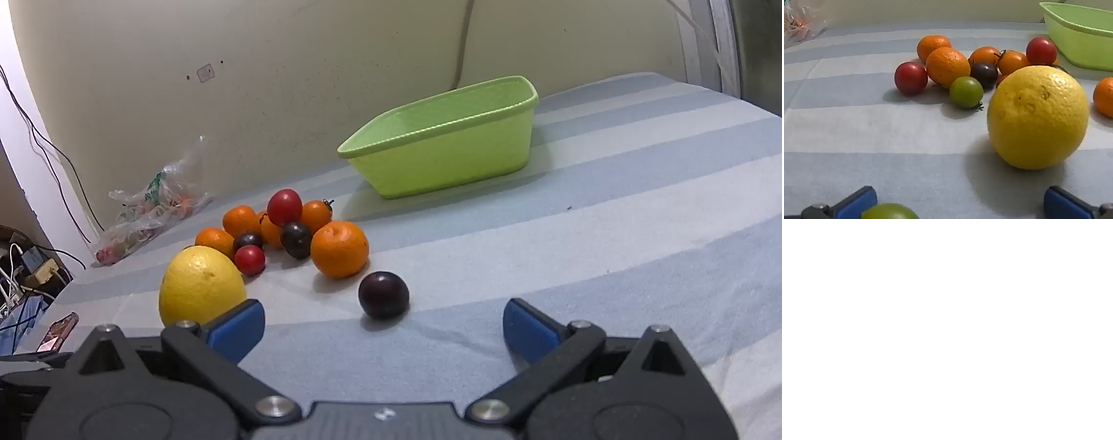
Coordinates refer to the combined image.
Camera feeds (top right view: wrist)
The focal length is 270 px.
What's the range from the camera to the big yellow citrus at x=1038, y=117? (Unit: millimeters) 134
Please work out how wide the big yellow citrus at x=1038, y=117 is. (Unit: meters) 0.059
